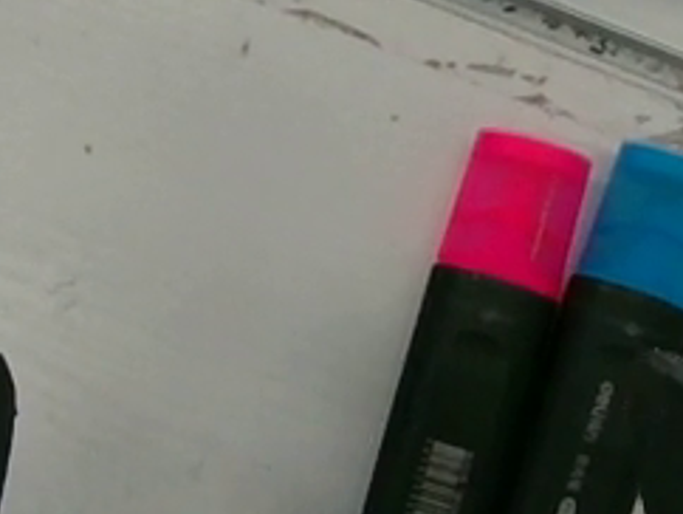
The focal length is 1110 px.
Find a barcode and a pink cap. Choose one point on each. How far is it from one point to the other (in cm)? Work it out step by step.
Barcode: at (438, 487), depth ≈ 22.2 cm
Pink cap: at (520, 193), depth ≈ 23.4 cm
Difference across the image ≈ 6.1 cm
Depth difference = 23.4 - 22.2 = 1.2 cm
Straight-line distance = √(difference across the image² + depth difference²) = √(6.1² + 1.2²) = 6.2 cm
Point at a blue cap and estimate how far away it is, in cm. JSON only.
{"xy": [659, 221], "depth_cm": 23.2}
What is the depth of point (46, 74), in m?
0.259
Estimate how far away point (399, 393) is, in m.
0.229
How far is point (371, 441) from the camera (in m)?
0.236
